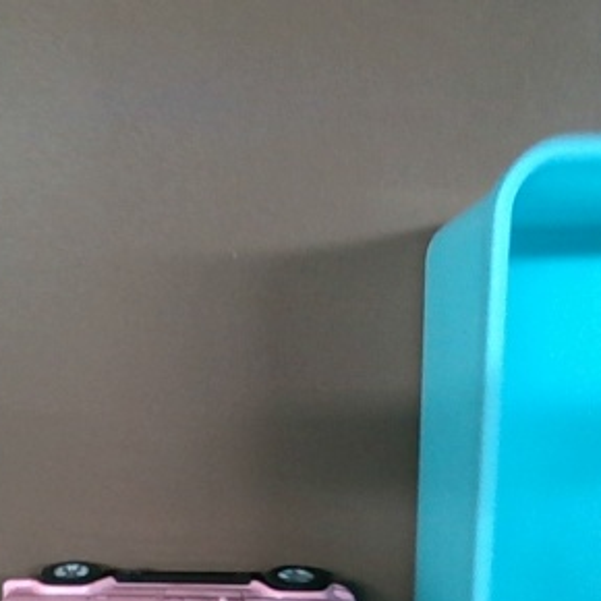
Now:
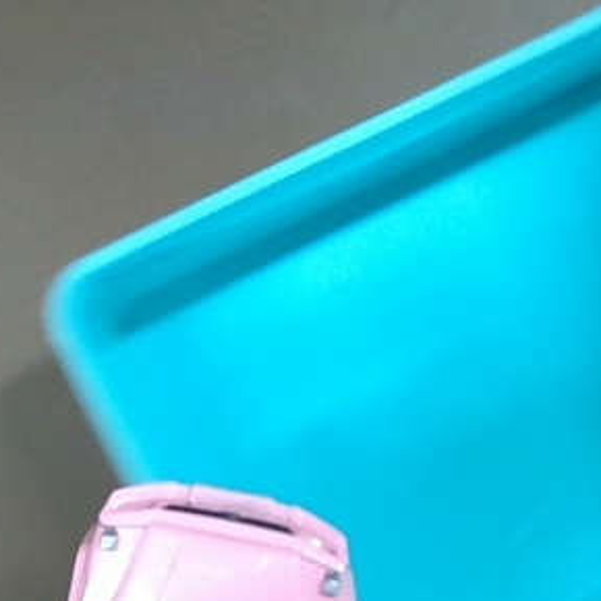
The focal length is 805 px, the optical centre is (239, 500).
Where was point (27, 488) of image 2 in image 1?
[266, 364]
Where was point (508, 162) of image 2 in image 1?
out of view
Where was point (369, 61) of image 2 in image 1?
out of view
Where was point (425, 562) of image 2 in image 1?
out of view
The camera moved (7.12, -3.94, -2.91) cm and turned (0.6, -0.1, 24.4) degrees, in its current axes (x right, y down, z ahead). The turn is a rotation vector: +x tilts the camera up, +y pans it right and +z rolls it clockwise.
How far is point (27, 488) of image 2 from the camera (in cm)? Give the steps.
Match in image 1: (266, 364)
Lens distortion: small
With the camera's turn undone = (266, 364) rotated by (-0.6, 0.1, -24.4) degrees = (211, 373)
Shift in x = 211 − 27 = 184 px
Pixels from centre = 211 − 239 = -28 px
Depth = (focal length × move right − pixels from centre × move ahead) ÷ shift = (805 × 7.12 − (-28) × (-2.91)) ÷ 184 = (5731.6 − 81.48) ÷ 184 = 5650.12 ÷ 184 = 30.7 cm
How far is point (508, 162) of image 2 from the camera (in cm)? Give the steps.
Match in image 1: out of view, so can't triangulate
Depth by eye ≈ 30.3 cm
